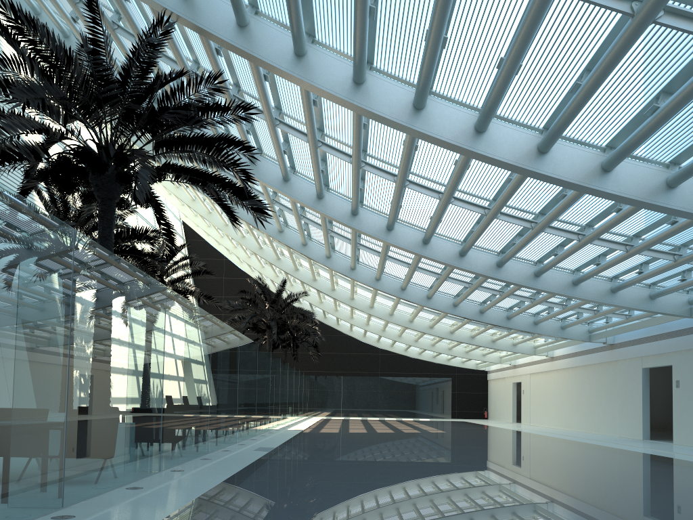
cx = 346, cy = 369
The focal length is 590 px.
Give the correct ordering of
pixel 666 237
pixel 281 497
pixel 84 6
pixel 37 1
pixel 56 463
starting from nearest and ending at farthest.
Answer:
pixel 56 463, pixel 281 497, pixel 666 237, pixel 84 6, pixel 37 1

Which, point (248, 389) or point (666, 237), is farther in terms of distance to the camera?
point (248, 389)

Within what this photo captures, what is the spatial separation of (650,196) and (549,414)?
784 inches

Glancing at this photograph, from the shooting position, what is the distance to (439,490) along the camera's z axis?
738 cm

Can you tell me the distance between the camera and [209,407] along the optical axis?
36.9ft

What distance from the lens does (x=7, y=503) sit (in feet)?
15.1

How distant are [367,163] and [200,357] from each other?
16.6 feet

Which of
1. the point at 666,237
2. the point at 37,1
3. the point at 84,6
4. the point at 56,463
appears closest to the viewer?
the point at 56,463

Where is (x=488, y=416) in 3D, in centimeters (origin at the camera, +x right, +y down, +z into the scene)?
(940, 305, 3895)

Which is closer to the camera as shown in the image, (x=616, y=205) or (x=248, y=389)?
(x=616, y=205)

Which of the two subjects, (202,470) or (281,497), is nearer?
(281,497)

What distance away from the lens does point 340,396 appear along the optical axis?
3796 cm

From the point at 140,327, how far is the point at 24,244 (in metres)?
2.71

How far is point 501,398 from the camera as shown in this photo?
35742 mm

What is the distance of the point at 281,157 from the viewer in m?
13.3

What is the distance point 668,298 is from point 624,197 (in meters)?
7.22

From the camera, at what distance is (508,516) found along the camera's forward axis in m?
5.77

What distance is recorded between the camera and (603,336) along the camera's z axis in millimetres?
19502

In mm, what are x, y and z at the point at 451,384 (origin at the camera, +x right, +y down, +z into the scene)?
(7005, 1002, 39274)

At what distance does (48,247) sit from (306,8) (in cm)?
532

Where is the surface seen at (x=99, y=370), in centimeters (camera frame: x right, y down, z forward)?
(-262, 1, 625)

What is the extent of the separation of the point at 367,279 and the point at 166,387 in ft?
43.0

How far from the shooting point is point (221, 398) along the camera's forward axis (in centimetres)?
1228
